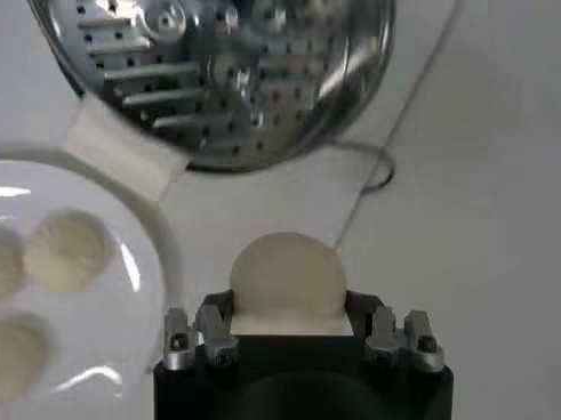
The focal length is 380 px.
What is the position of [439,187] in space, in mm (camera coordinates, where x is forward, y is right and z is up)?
(590, 245, 34)

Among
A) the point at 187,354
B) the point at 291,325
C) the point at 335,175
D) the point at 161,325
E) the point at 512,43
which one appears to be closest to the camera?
the point at 187,354

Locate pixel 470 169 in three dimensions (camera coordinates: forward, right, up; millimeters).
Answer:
(594, 295, 63)

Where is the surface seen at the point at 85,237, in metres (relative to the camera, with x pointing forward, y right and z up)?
(0.458, -0.240, -0.034)

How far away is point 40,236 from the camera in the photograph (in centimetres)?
44.2

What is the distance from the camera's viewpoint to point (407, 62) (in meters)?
0.653

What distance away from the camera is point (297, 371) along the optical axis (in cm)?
14.1

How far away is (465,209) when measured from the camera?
611mm

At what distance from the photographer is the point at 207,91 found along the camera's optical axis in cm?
38.3

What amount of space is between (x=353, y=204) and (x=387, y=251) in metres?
0.096

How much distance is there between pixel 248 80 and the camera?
1.287 ft

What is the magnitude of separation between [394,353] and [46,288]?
44.7 centimetres

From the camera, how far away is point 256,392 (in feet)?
0.422

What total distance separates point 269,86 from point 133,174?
0.541ft

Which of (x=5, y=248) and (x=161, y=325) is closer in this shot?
(x=5, y=248)

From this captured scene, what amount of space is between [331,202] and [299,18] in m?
0.294

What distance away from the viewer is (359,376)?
0.143m

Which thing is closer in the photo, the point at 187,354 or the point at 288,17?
the point at 187,354

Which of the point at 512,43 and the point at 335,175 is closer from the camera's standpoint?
the point at 335,175

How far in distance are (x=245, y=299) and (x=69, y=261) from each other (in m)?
0.339

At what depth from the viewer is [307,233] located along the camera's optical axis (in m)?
0.598

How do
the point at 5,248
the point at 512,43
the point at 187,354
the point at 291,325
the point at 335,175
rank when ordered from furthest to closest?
the point at 512,43
the point at 335,175
the point at 5,248
the point at 291,325
the point at 187,354
